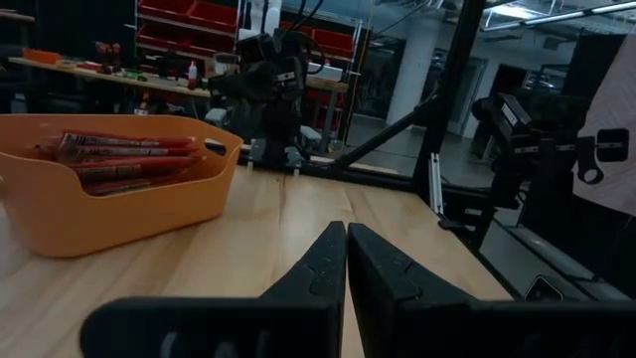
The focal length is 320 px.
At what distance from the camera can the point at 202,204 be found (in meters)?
0.451

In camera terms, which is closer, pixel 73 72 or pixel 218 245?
pixel 218 245

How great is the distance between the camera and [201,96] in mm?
2845

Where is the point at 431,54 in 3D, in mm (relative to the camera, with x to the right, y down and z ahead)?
(1698, -1963, 4883)

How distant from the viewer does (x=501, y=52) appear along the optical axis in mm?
4881

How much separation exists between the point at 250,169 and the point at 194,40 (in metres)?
3.574

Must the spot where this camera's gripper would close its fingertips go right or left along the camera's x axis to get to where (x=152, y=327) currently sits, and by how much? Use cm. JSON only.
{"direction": "left", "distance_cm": 2.8}

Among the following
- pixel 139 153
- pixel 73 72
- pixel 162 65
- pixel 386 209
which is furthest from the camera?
pixel 162 65

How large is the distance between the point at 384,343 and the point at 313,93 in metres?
3.443

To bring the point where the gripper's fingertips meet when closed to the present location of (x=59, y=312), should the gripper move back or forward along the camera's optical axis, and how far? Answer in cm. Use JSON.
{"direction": "forward", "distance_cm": 17.3}

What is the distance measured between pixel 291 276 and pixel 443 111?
2.583 feet

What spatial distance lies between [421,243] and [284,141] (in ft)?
1.249

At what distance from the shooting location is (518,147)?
73.1 centimetres

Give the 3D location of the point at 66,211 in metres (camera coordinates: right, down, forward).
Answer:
(-0.257, 0.029, 0.321)

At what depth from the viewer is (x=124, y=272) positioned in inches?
13.60

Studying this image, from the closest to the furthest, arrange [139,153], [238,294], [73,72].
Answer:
[238,294], [139,153], [73,72]

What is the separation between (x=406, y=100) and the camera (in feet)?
16.417

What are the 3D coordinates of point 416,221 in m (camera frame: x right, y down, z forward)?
(0.196, 0.078, 0.655)

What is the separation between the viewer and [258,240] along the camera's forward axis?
1.521 ft

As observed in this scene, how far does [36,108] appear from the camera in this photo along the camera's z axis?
248.2 cm

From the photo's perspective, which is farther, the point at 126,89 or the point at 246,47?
the point at 126,89

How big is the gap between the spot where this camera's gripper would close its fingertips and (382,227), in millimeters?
498

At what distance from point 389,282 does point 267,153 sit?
2.349 feet

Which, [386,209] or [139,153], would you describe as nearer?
[139,153]

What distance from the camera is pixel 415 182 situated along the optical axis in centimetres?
82.6

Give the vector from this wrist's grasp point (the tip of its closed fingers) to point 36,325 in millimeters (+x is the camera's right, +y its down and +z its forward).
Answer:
(-248, 101, 158)

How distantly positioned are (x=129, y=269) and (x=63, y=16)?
407.3 cm
